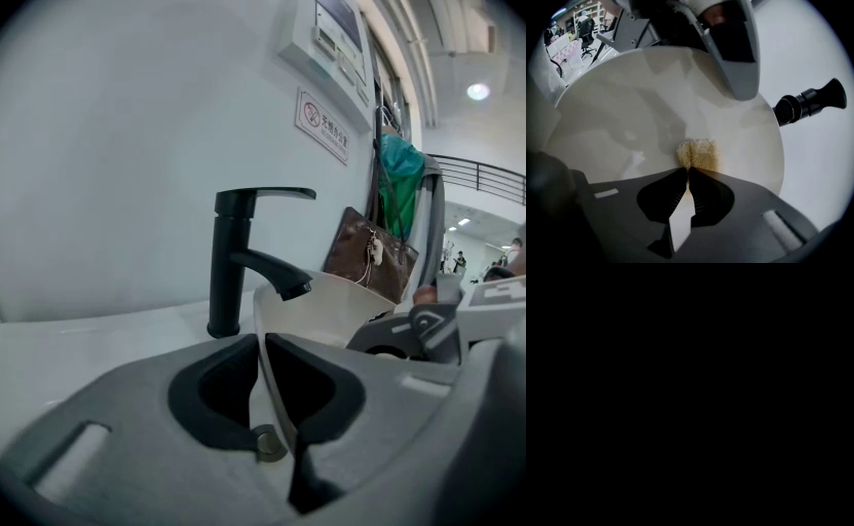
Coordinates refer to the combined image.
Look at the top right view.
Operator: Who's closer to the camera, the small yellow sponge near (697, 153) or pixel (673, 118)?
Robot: pixel (673, 118)
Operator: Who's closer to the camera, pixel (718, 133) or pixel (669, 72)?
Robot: pixel (669, 72)
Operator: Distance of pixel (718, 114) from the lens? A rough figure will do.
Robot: 97mm
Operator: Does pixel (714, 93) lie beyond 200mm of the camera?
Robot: no
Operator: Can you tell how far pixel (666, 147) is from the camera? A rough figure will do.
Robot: 101mm
